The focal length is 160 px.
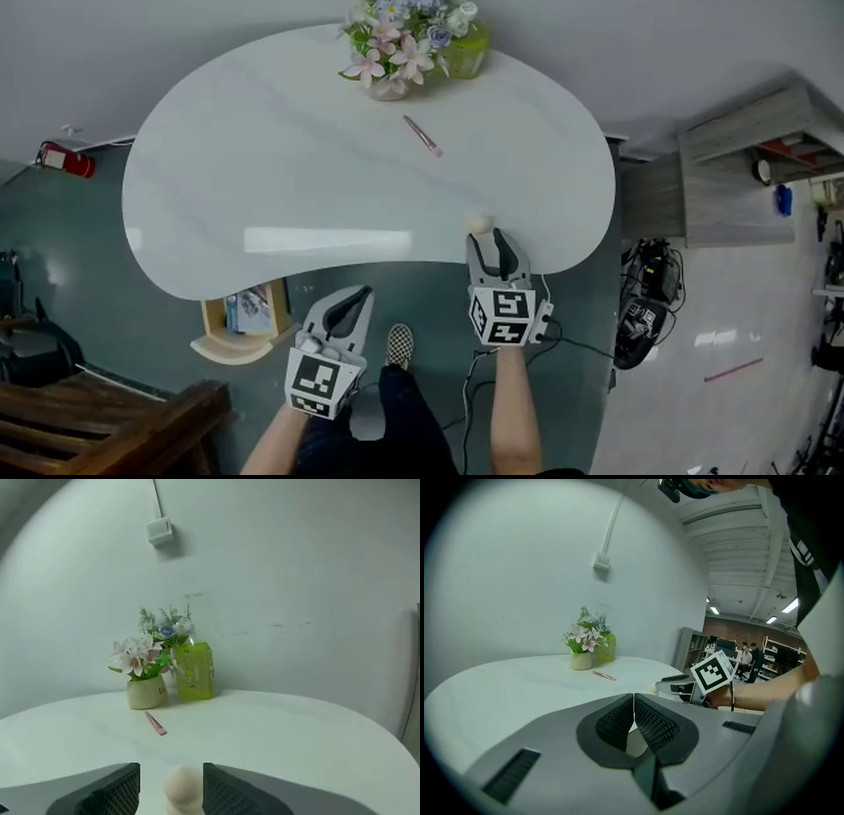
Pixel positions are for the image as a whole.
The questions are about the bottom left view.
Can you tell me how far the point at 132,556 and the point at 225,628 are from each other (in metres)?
0.469

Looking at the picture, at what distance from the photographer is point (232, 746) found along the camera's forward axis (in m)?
0.209

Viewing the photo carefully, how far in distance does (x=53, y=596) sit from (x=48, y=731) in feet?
2.563

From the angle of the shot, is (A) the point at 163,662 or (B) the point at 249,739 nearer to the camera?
(B) the point at 249,739

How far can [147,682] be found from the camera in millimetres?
377

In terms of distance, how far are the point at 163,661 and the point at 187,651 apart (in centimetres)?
6.6

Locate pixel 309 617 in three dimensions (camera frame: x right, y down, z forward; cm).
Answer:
(33.5, -10.8, 53.1)

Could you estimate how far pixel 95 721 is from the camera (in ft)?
0.979

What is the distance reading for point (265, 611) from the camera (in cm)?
54.4

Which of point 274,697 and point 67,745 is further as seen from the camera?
point 274,697

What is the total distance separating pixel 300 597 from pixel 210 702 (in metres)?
0.455

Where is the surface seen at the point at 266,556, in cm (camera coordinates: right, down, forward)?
(19.9, -30.8, 53.8)

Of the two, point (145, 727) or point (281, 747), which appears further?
point (145, 727)

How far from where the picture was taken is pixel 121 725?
11.00 inches

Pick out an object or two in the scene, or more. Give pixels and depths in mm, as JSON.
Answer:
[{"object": "ball", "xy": [183, 793], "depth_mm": 85}]

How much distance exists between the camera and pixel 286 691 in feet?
1.771

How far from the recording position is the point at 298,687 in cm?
53.6

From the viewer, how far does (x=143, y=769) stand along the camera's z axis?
0.510 ft
